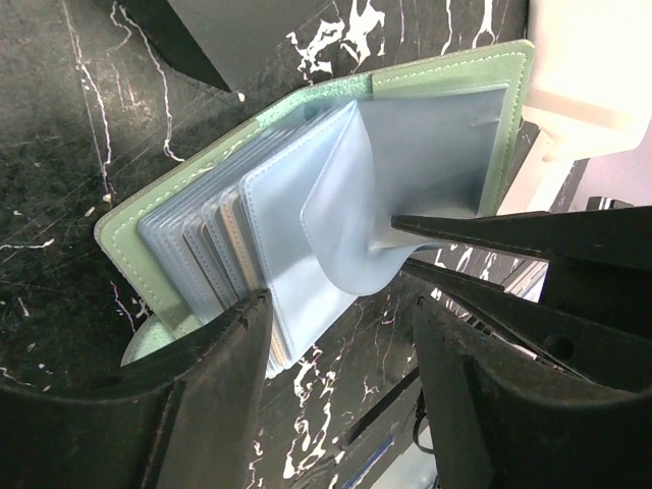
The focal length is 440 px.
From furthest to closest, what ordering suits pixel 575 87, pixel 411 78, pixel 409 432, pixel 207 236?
pixel 409 432
pixel 575 87
pixel 411 78
pixel 207 236

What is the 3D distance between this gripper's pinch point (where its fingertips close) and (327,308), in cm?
4.2

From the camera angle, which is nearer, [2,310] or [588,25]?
[2,310]

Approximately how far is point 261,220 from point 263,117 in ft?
0.109

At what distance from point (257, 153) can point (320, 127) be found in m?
0.022

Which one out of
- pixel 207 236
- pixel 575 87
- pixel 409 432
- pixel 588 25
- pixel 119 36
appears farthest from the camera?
pixel 409 432

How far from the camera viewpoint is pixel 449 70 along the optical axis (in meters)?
0.145

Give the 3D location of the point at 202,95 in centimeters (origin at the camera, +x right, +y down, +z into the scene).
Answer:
(-3.4, -4.1, 12.4)

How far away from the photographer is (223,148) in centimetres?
13.2

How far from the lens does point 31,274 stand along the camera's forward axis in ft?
0.364

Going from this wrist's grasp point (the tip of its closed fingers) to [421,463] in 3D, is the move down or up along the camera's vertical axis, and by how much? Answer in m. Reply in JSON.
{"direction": "down", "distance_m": 0.278}

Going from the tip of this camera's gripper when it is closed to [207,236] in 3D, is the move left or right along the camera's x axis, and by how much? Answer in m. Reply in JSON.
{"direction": "left", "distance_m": 0.038}

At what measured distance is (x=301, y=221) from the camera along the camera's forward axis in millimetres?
149

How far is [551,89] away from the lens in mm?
269

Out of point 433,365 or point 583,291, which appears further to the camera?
point 583,291

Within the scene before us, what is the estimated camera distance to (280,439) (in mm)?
250

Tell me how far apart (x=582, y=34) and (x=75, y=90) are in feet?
0.809

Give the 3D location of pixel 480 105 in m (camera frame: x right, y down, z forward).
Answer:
(0.055, -0.049, 0.153)

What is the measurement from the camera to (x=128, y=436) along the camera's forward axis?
55 millimetres

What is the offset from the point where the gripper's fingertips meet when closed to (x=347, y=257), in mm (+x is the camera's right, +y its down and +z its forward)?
(4, -14, 26)

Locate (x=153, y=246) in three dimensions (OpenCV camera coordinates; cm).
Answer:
(-4.7, 0.0, 12.3)

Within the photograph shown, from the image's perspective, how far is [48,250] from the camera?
11.1cm

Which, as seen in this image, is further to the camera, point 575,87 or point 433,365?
point 575,87

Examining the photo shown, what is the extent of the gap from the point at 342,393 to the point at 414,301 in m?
0.081

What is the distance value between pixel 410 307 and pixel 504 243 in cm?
15.8

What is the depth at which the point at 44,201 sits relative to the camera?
0.106m

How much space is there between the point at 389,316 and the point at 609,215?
0.171 m
